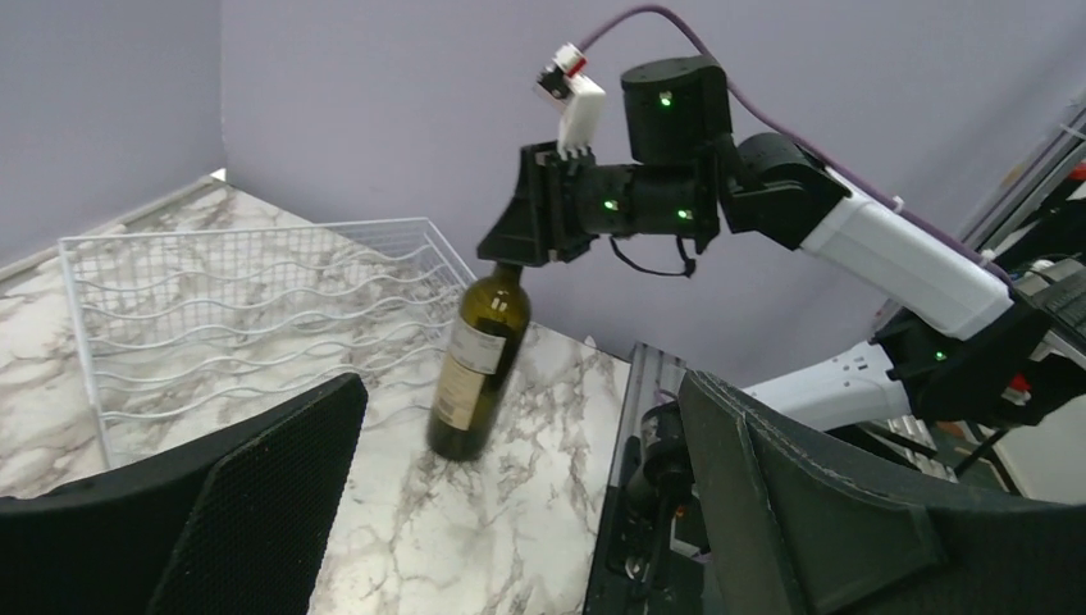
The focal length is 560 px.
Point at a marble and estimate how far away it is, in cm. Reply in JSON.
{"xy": [465, 537], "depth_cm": 56.5}
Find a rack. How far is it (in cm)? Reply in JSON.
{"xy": [224, 317], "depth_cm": 67.5}
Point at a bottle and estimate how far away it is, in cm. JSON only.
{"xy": [496, 306], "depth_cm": 52.5}
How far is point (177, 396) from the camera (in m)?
0.574
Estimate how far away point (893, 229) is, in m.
0.408
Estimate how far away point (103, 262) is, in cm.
67.6
